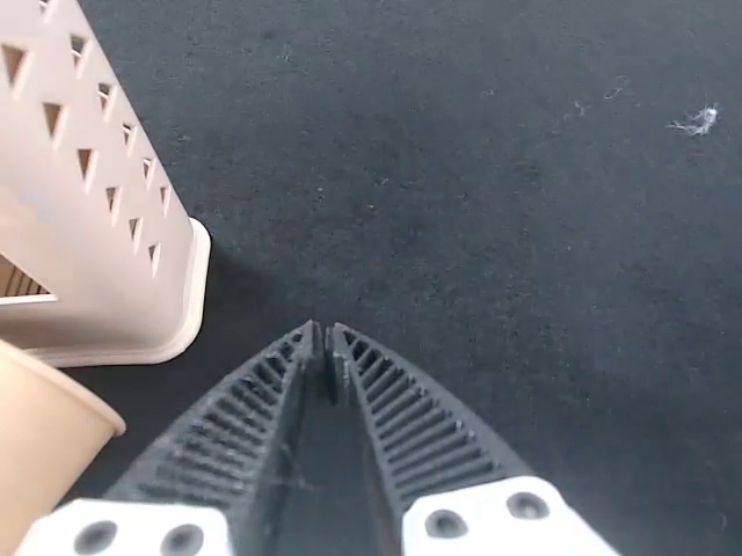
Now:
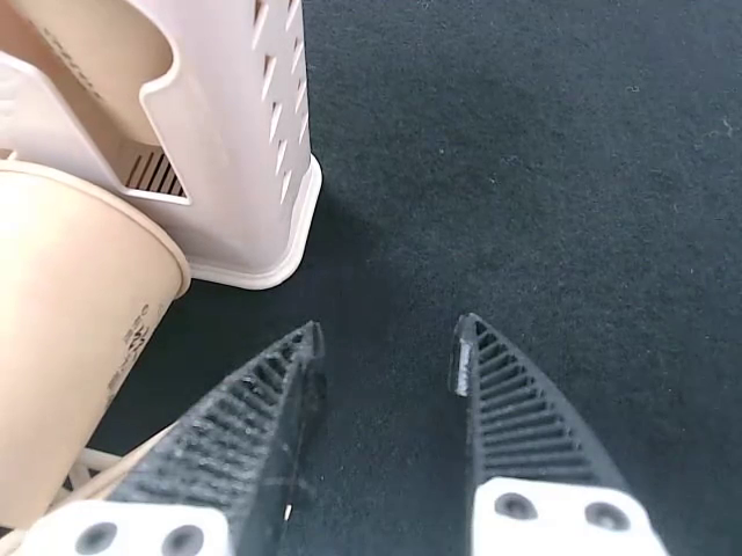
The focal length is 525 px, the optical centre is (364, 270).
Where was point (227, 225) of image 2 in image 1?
[101, 309]
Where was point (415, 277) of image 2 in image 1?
[314, 313]
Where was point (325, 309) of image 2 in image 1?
[231, 365]
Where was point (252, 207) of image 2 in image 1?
[117, 287]
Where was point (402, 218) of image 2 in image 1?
[293, 260]
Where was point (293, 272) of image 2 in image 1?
[196, 336]
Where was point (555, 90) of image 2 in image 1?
[417, 110]
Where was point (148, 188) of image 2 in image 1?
[15, 291]
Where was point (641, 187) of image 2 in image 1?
[509, 181]
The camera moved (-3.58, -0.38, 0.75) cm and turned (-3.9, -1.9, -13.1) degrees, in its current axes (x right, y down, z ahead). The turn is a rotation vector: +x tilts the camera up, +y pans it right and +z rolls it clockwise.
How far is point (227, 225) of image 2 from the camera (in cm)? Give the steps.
Same point in image 1: (101, 309)
Lens distortion: small
With the camera's turn undone = (101, 309) rotated by (3.9, 1.9, 13.1) degrees = (124, 215)
Disparity in x = 124 − 227 = -103 px
Pixels from centre = 124 − 364 = -240 px
Depth = (focal length × move right − pixels from centre × move ahead) ÷ disparity = (525 × (-3.58) − (-240) × 0.75) ÷ (-103) = (-1879.5 − (-180)) ÷ (-103) = -1699.5 ÷ (-103) = 16.5 cm
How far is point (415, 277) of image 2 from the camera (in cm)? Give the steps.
Same point in image 1: (314, 313)
Lens distortion: small
With the camera's turn undone = (314, 313) rotated by (3.9, 1.9, 13.1) degrees = (327, 267)
Disparity in x = 327 − 415 = -88 px
Pixels from centre = 327 − 364 = -37 px
Depth = (focal length × move right − pixels from centre × move ahead) ÷ disparity = (525 × (-3.58) − (-37) × 0.75) ÷ (-88) = (-1879.5 − (-27.75)) ÷ (-88) = -1851.75 ÷ (-88) = 21.0 cm
